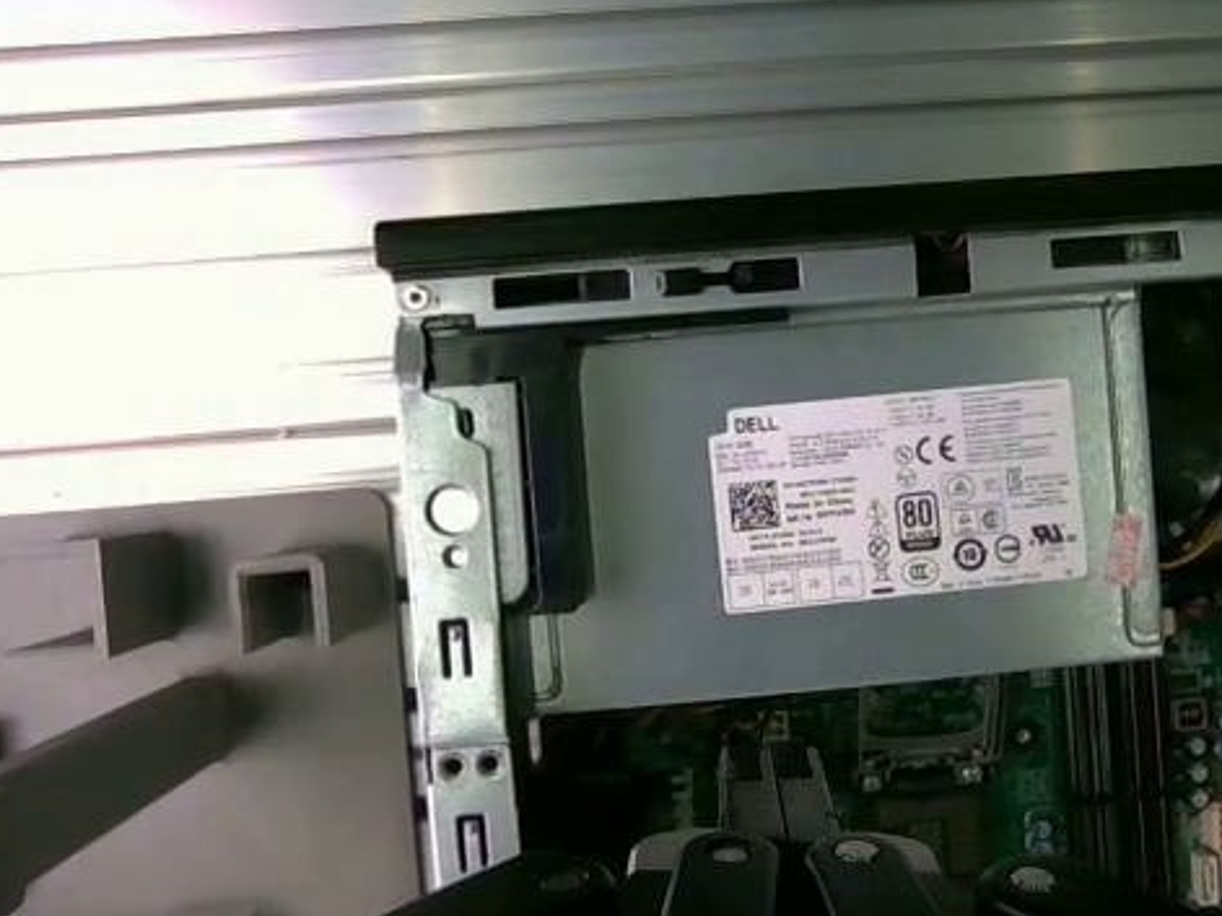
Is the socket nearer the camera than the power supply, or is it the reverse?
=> the power supply
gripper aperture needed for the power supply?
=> about 3.1 inches
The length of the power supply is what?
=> about 4.6 inches
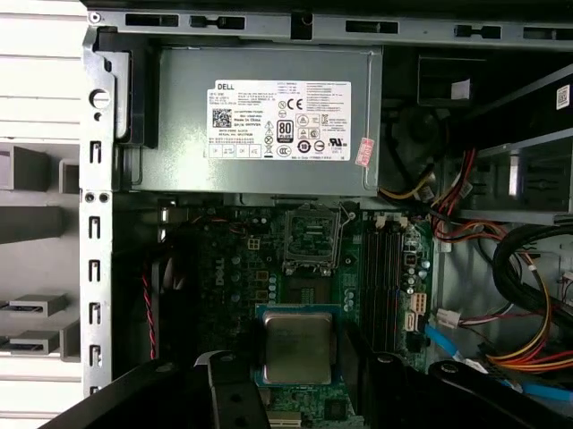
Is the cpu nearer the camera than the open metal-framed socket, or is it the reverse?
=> the cpu
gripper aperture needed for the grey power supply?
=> about 3.1 inches
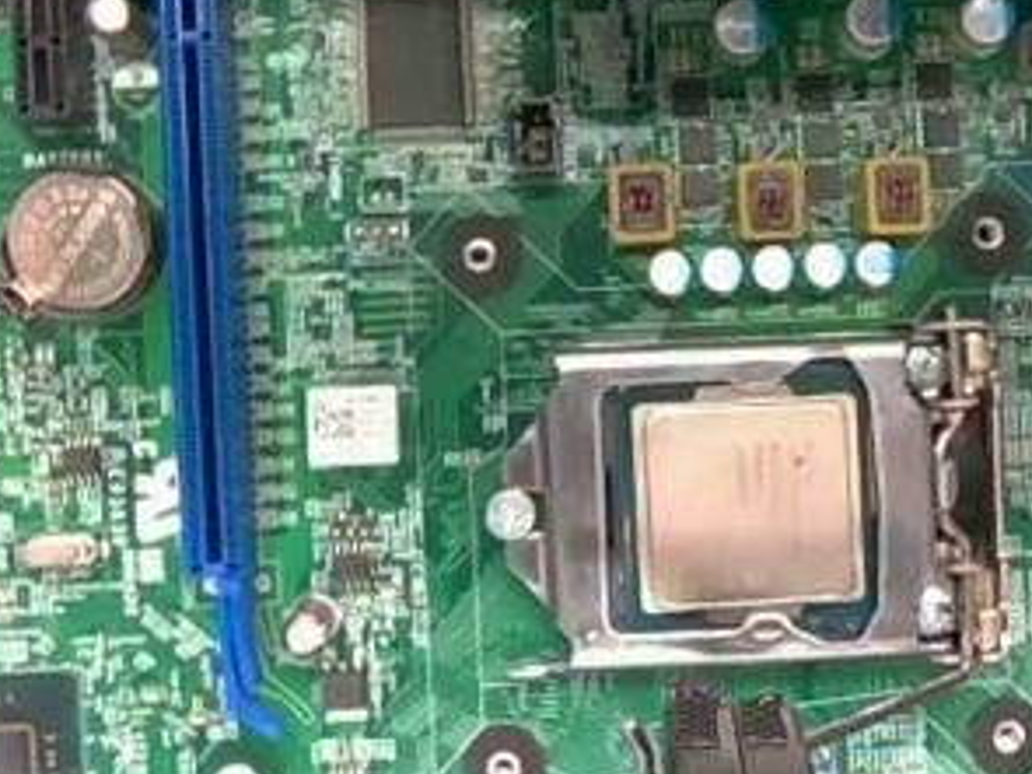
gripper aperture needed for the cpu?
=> about 1.3 inches
